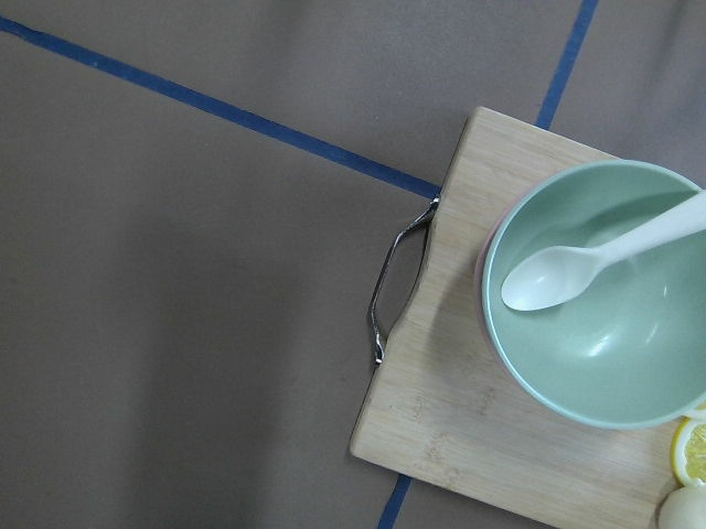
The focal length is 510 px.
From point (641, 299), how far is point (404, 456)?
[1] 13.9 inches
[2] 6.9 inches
2
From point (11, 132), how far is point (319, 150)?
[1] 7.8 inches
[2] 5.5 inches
1
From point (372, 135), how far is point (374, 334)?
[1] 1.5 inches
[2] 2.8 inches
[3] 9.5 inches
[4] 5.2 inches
4
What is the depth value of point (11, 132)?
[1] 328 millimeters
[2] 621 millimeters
1
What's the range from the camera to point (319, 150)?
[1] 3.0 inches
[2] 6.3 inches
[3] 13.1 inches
3
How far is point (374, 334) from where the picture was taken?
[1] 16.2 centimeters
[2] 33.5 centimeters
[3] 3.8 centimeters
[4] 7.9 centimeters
2
